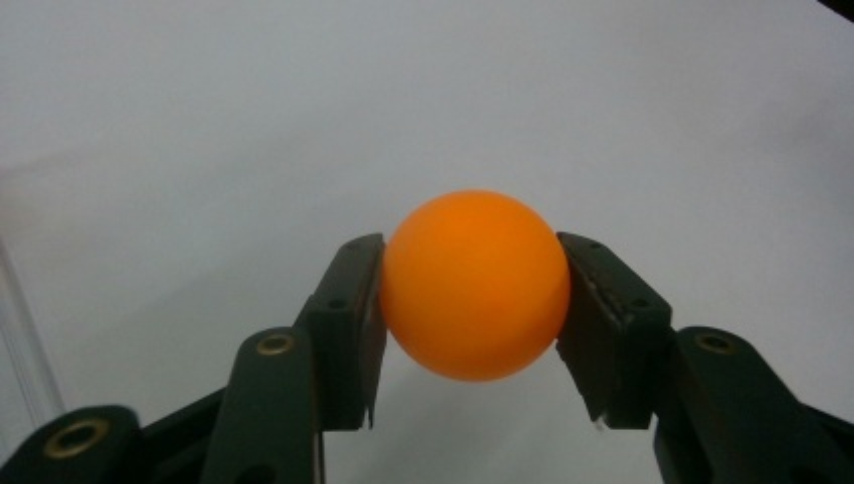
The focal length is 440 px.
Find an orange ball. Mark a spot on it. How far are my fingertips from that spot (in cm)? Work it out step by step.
Where the fingertips would meet: at (464, 271), depth ~ 11.4 cm
Orange ball: at (476, 269), depth ~ 6.8 cm
Forward = object depth - fingertip depth = 6.8 - 11.4 = -4.6 cm
Right of the fingertips ~ -0.2 cm
Down from the fingertips ~ -0.3 cm
Total distance = sqrt(forward**2 + right**2 + down**2) = sqrt((-4.6)**2 + (-0.2)**2 + (-0.3)**2) = 4.6 cm
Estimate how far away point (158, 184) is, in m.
0.181
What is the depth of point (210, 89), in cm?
21.1
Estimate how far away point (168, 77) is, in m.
0.209
